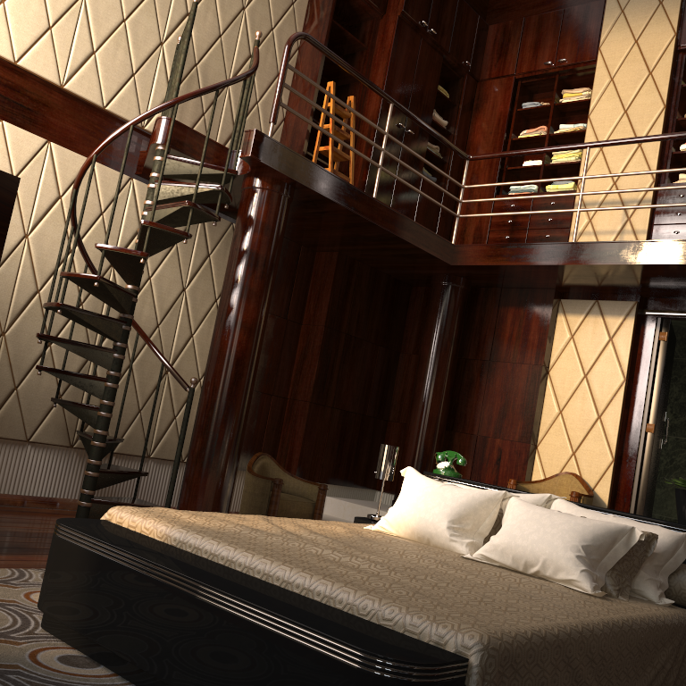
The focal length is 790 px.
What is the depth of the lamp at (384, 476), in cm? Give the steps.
Edge pixels: (390, 445), (374, 521)
Actual span ≈ 40.5 cm
Span in pixels = √((390 - 374)² + (521 - 445)²) = 78 px
Depth = focal length · actual span / span in pixels = 790 · 40.5 / 78 = 410.2 cm
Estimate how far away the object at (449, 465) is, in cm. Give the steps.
Edge pixels: (435, 457), (466, 462)
Actual span ≈ 16.9 cm
Span in pixels = √((466 - 435)² + (462 - 457)²) = 31 px
Depth = focal length · actual span / span in pixels = 790 · 16.9 / 31 = 430.7 cm
